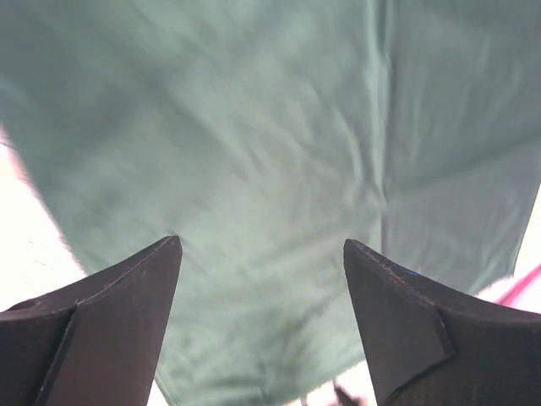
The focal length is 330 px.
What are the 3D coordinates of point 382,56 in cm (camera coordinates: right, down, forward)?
(8.3, -10.5, 23.0)

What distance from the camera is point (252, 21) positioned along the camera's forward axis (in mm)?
186

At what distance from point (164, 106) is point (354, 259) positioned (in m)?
0.133

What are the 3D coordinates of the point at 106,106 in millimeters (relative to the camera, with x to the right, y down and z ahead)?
(-84, -53, 176)

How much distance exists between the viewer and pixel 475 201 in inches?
13.93

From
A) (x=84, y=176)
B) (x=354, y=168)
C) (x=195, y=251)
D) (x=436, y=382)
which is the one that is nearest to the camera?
(x=436, y=382)

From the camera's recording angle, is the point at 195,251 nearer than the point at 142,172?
No

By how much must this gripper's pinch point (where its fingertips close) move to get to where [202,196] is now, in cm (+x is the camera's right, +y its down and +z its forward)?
(-4.0, -2.4, 7.3)

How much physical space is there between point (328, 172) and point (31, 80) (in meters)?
0.192

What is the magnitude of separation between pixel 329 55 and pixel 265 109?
5.4cm

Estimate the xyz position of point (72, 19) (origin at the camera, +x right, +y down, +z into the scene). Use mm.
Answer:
(-90, -88, 154)

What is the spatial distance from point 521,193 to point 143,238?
41.8cm

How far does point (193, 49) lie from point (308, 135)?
0.313 feet

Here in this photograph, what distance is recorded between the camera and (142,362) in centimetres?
10.6

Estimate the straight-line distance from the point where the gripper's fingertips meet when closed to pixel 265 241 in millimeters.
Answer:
113

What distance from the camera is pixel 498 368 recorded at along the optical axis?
55 millimetres

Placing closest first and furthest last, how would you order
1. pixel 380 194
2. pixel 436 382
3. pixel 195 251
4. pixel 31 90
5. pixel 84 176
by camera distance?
1. pixel 436 382
2. pixel 31 90
3. pixel 84 176
4. pixel 195 251
5. pixel 380 194

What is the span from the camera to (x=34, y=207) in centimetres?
18.3

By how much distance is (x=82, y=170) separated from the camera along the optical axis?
7.28 inches

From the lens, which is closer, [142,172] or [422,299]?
[422,299]

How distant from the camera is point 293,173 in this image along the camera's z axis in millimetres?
243

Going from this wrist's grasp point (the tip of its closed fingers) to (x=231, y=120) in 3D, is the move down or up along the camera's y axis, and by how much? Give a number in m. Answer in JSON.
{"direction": "up", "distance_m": 0.071}

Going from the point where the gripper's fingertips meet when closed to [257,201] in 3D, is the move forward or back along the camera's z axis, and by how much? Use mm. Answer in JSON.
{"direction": "forward", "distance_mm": 92}

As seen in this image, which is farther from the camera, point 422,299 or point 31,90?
point 31,90

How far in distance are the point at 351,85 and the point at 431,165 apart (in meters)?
0.125

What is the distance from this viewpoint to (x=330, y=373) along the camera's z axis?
393 millimetres

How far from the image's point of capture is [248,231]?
25.0 cm
